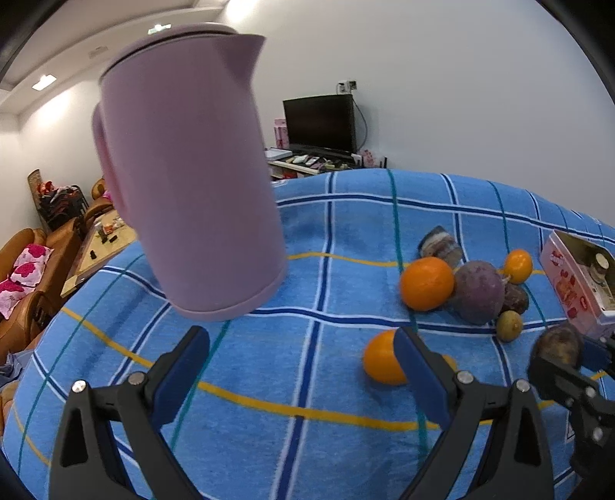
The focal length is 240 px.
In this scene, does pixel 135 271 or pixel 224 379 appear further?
pixel 135 271

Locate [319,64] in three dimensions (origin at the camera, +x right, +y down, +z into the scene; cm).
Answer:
(15.0, -162.8, 141.8)

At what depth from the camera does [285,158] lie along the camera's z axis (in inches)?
77.04

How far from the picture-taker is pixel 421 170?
1294 mm

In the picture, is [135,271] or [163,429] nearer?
[163,429]

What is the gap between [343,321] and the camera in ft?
0.587

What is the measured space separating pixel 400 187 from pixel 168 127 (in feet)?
0.820

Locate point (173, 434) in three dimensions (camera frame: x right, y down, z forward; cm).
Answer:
(-8.6, 11.5, 10.9)

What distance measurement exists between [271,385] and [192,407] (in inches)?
2.37

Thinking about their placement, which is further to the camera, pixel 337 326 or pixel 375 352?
pixel 337 326

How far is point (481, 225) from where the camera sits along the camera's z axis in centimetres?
22.5

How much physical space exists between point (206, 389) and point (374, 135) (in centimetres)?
174.6

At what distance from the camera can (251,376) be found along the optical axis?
0.147 metres

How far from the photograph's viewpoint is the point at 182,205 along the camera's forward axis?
0.140 metres

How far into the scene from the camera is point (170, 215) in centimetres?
14.1

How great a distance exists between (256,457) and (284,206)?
266mm

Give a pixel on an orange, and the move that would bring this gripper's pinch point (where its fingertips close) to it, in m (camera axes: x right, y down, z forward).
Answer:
[381, 360], offset (0.048, 0.022, -0.005)

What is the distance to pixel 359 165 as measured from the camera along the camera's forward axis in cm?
143.4
